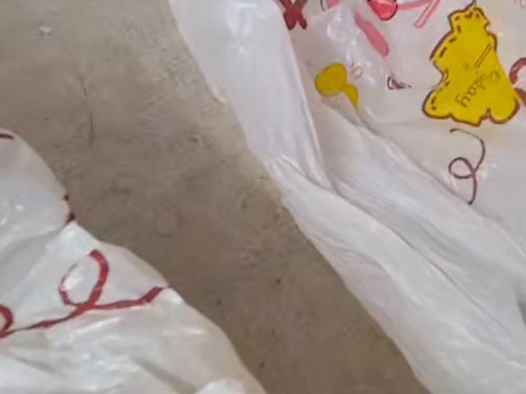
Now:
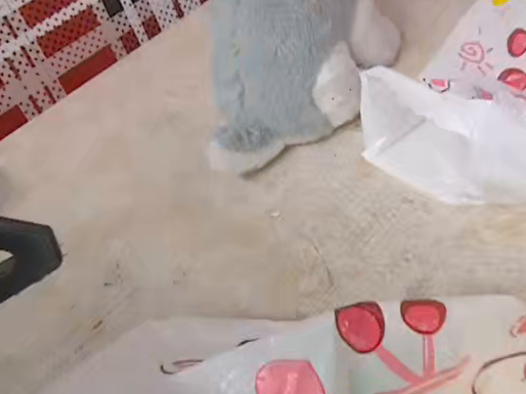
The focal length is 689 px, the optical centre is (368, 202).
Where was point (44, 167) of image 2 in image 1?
out of view
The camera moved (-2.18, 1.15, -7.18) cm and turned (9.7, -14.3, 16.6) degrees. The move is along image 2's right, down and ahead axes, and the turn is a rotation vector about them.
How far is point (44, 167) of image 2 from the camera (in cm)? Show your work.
Same point in image 1: out of view, so can't triangulate
Estimated depth ~ 61.4 cm
